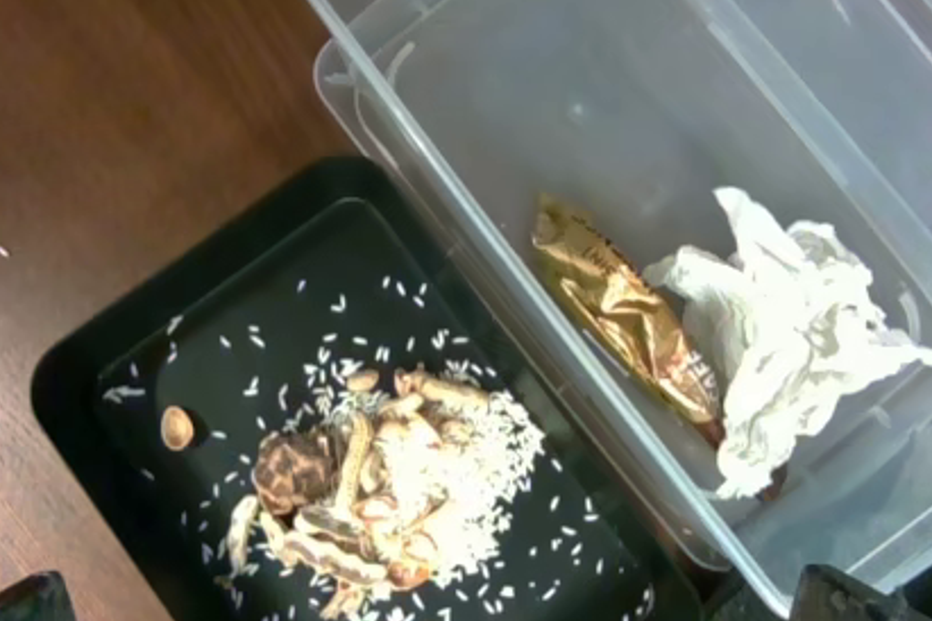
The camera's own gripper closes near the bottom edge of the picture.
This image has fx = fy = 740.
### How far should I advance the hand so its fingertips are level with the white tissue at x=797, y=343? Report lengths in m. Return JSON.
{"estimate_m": 0.211}

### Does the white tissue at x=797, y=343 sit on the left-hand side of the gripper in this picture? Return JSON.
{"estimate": false}

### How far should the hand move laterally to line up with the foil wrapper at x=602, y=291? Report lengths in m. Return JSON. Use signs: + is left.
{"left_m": -0.073}

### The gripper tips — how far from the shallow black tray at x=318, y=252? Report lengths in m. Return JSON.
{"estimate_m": 0.285}

